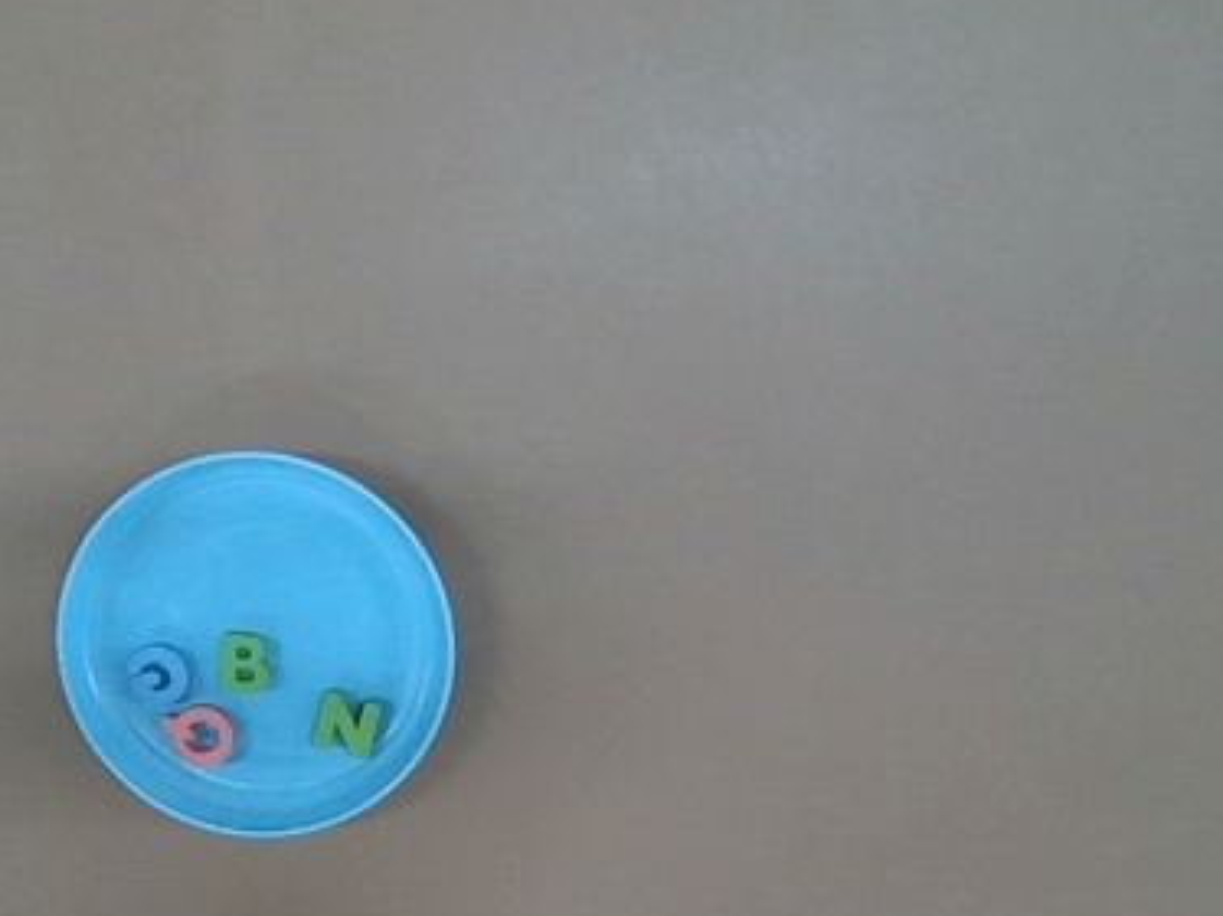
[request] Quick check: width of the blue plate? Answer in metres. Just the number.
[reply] 0.196
